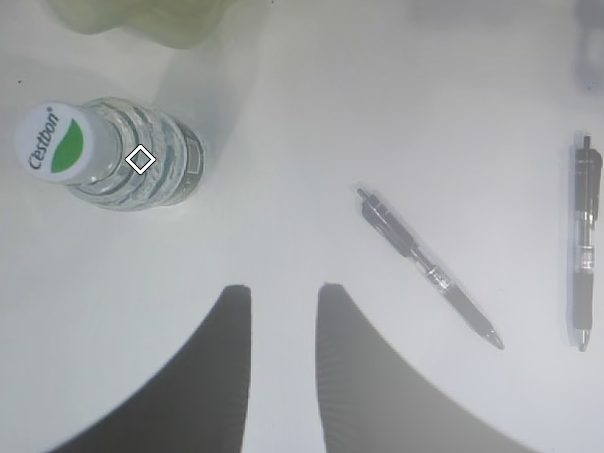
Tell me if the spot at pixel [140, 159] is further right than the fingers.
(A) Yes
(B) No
B
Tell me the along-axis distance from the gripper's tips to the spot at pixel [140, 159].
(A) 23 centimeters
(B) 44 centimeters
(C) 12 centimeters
C
